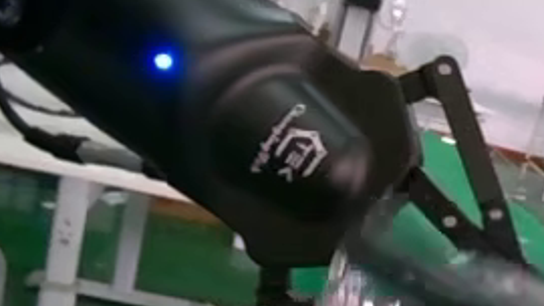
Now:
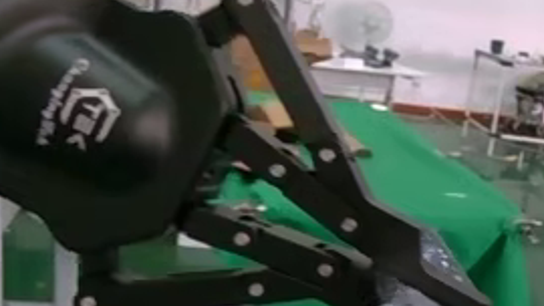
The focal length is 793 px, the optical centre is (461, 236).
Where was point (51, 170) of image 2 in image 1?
[258, 195]
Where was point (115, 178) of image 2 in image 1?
[310, 209]
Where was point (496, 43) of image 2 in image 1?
out of view
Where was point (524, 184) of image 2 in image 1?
out of view
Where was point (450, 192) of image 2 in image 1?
hidden
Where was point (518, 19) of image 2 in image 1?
out of view
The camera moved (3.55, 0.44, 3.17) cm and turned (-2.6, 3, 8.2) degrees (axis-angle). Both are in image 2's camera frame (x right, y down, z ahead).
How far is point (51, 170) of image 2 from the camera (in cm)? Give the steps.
In image 1: (258, 195)
Lens distortion: small
Without the rotation = (258, 195) rotated by (2.6, -3, -8.2) degrees = (206, 191)
Shift in x = 206 - 51 = 155 px
Pixels from centre = 206 - 461 = -255 px
Depth = (focal length * move right - pixels from centre * move ahead) / shift = (793 * 3.55 - (-255) * 3.17) / 155 = (2815.15 - (-808.35)) / 155 = 3623.5 / 155 = 23.4 cm
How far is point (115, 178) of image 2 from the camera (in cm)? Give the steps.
In image 1: (310, 209)
Lens distortion: small
Without the rotation = (310, 209) rotated by (2.6, -3, -8.2) degrees = (261, 198)
Shift in x = 261 - 115 = 146 px
Pixels from centre = 261 - 461 = -200 px
Depth = (focal length * move right - pixels from centre * move ahead) / shift = (793 * 3.55 - (-200) * 3.17) / 146 = (2815.15 - (-634)) / 146 = 3449.15 / 146 = 23.6 cm
